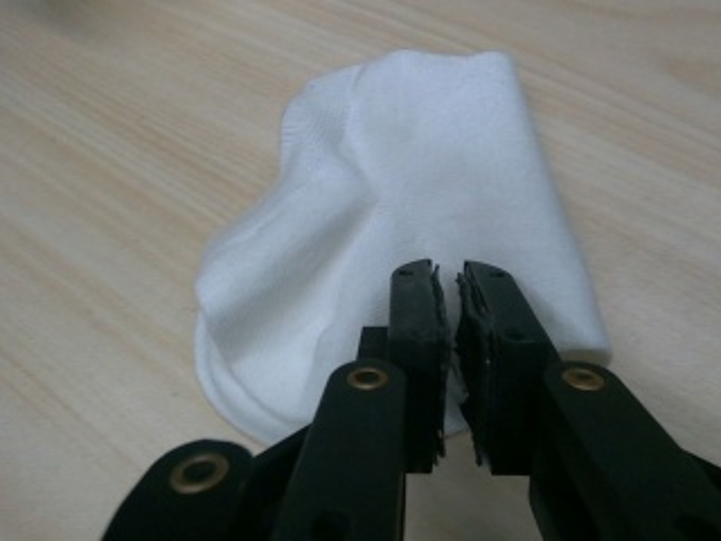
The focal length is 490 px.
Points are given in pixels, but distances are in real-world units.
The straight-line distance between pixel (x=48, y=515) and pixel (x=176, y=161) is 0.10 meters.
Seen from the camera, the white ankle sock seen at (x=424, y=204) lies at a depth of 0.10 meters.
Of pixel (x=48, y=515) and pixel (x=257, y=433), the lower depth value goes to pixel (x=257, y=433).
